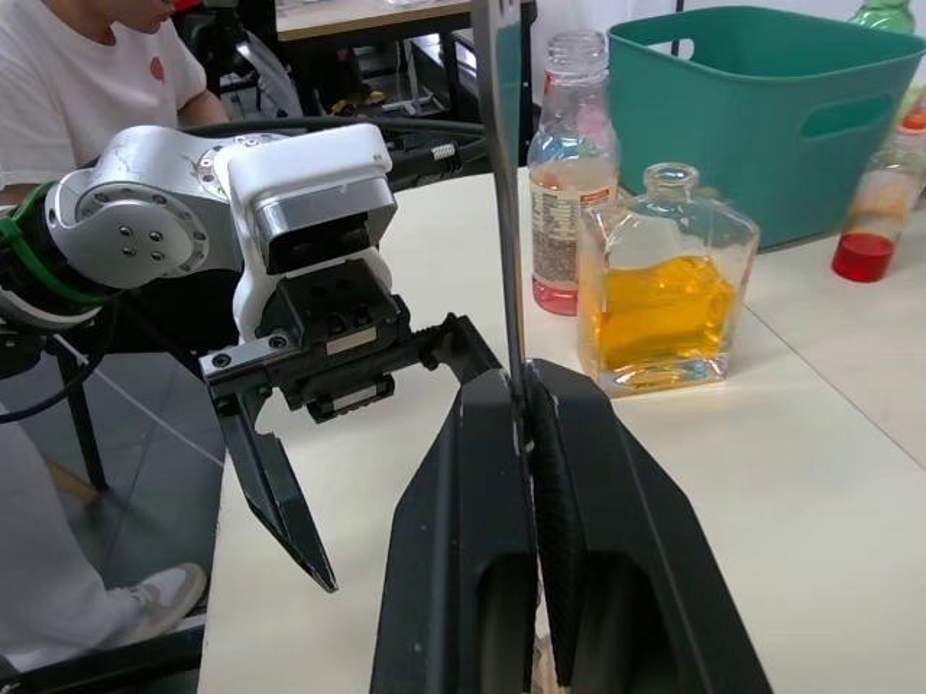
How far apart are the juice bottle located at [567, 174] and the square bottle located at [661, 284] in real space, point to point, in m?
around 0.105 meters
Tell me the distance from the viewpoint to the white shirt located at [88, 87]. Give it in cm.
around 84.9 centimeters
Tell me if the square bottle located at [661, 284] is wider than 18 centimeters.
no
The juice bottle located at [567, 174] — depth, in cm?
around 38.4 centimeters
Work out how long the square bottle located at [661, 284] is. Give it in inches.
around 5.6 inches
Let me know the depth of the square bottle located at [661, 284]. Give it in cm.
around 33.3 centimeters
